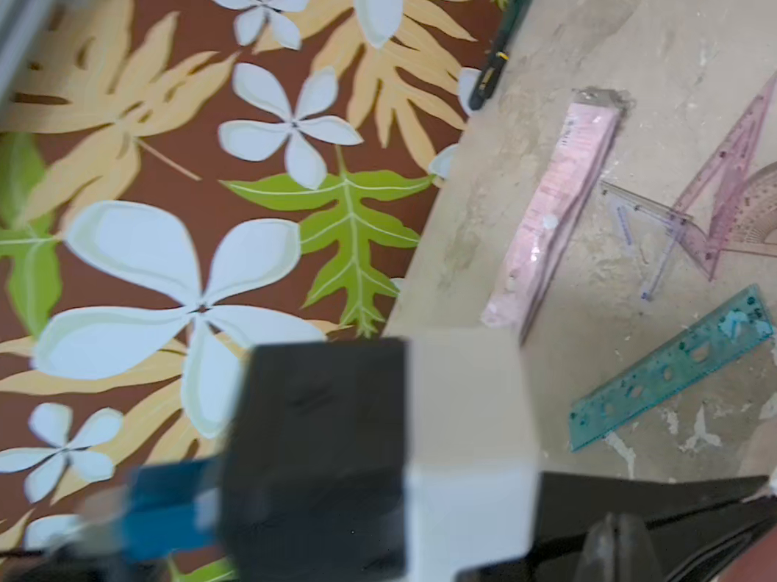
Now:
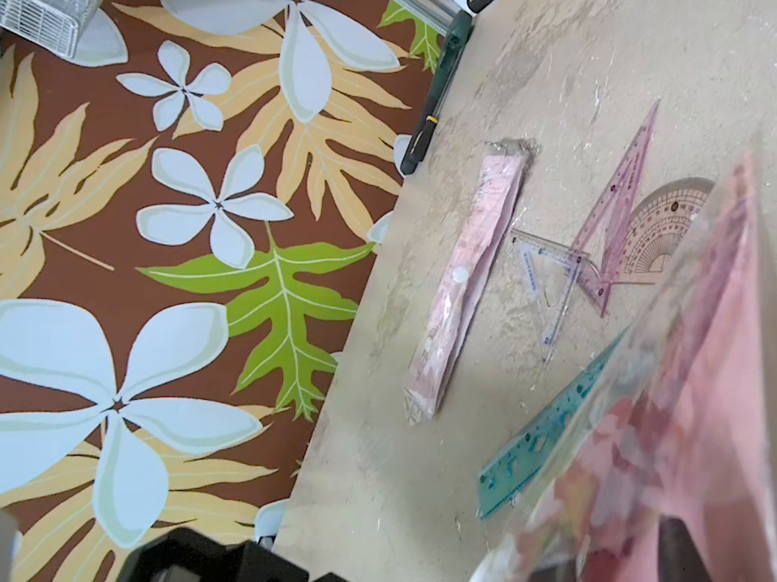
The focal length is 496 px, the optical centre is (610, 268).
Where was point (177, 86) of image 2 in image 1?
[258, 0]
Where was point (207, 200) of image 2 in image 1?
[284, 119]
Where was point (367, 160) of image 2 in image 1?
[433, 91]
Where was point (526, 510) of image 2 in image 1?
[622, 451]
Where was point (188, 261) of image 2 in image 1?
[266, 178]
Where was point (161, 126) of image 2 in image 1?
[243, 40]
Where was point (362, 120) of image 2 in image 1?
[430, 49]
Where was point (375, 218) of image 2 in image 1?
[437, 150]
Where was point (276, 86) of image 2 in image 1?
[350, 7]
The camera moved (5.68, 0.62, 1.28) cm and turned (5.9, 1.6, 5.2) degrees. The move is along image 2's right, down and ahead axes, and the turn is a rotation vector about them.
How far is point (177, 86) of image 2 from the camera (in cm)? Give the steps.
Match in image 1: (258, 0)
Lens distortion: small, but non-square pixels can throw off triangulation
Depth by eye ~ 57.9 cm
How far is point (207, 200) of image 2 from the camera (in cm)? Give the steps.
Match in image 1: (284, 119)
Lens distortion: small, but non-square pixels can throw off triangulation
Depth by eye ~ 59.9 cm
